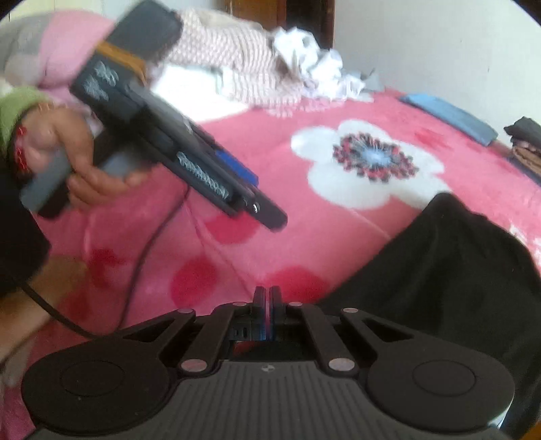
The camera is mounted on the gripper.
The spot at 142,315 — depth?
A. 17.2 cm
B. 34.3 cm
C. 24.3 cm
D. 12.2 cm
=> A
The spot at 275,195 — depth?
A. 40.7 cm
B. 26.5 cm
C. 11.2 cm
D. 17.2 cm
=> B
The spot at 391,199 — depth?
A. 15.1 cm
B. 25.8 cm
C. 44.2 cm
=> B
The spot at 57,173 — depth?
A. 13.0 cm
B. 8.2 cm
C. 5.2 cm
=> A
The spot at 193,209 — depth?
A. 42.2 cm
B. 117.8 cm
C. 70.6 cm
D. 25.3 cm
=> D
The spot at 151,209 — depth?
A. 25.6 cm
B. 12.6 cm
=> A
